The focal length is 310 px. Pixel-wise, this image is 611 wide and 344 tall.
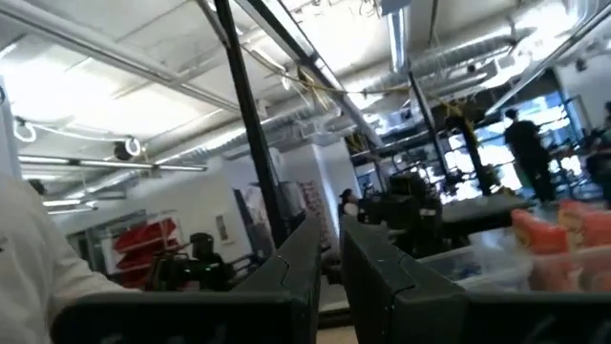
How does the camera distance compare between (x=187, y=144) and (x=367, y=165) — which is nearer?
(x=187, y=144)

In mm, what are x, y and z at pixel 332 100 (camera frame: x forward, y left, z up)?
(3977, -376, 933)

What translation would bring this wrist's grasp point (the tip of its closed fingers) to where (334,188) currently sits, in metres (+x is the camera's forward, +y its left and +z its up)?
(5.106, -0.514, -0.234)

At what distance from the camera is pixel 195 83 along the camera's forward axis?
318.4 centimetres

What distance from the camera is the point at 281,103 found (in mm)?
3939

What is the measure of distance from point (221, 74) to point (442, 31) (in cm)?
275.1

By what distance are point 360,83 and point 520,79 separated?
265.5cm

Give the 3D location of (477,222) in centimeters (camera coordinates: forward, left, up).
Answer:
(100.4, -56.9, -15.8)

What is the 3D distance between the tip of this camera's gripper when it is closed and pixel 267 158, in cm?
73.9

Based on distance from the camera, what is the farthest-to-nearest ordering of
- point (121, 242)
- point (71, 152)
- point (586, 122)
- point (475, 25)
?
point (586, 122) > point (475, 25) > point (71, 152) > point (121, 242)

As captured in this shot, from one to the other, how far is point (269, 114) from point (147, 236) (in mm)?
2270

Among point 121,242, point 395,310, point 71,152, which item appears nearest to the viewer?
point 395,310

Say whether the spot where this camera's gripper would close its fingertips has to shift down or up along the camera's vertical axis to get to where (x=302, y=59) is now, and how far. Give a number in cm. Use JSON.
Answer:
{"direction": "up", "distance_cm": 105.5}

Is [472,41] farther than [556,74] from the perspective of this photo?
No

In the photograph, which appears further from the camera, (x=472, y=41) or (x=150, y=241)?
(x=472, y=41)

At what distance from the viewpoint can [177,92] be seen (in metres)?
3.05

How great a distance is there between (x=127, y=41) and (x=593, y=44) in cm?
601.7

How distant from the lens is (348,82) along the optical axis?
13.395 feet

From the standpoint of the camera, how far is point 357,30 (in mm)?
3098

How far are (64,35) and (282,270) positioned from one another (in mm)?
2652

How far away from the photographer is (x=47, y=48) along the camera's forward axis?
2.23 m

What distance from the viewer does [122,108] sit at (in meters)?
3.09

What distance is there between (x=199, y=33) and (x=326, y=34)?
3.872ft

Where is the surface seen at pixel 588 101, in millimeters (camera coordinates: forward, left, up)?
(4421, -4112, 1035)

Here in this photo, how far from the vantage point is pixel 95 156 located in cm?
333.5

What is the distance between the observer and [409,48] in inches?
154.46

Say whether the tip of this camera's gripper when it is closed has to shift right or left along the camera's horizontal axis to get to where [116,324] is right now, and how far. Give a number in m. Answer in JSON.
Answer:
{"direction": "left", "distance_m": 0.032}
